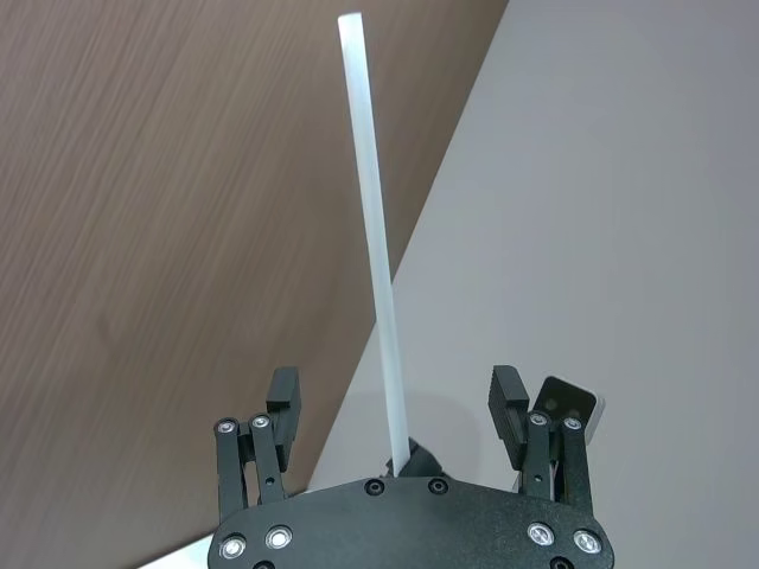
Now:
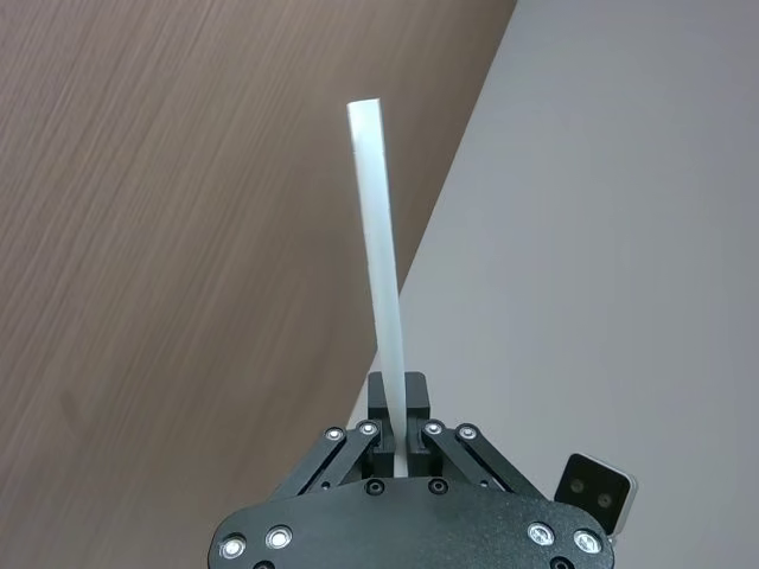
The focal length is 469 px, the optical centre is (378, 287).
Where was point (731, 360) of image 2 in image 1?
[717, 316]
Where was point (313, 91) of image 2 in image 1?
[317, 50]
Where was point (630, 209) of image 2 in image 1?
[626, 171]
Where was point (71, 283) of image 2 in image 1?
[99, 218]
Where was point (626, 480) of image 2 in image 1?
[593, 396]
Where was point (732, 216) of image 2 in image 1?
[725, 177]
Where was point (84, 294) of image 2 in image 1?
[110, 229]
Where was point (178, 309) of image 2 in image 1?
[193, 251]
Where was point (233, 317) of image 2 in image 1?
[242, 262]
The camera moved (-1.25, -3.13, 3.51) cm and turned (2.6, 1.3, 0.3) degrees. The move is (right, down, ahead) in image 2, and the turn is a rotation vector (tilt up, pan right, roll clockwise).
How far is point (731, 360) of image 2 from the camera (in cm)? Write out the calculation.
In image 1: (717, 316)
Lens distortion: small
Without the rotation = (717, 316) rotated by (-2.6, -1.3, -0.3) degrees = (702, 335)
Shift in x = 702 − 731 = -29 px
Pixels from centre = 702 − 378 = 324 px
Depth = (focal length × move right − pixels from centre × move ahead) / shift = (469 × (-1.25) − 324 × 3.51) / (-29) = (-586.25 − 1137.24) / (-29) = -1723.49 / (-29) = 59.4 cm
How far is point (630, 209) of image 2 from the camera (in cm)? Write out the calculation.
In image 1: (626, 171)
Lens distortion: small
Without the rotation = (626, 171) rotated by (-2.6, -1.3, -0.3) degrees = (610, 193)
Shift in x = 610 − 630 = -20 px
Pixels from centre = 610 − 378 = 232 px
Depth = (focal length × move right − pixels from centre × move ahead) / shift = (469 × (-1.25) − 232 × 3.51) / (-20) = (-586.25 − 814.32) / (-20) = -1400.57 / (-20) = 70.0 cm
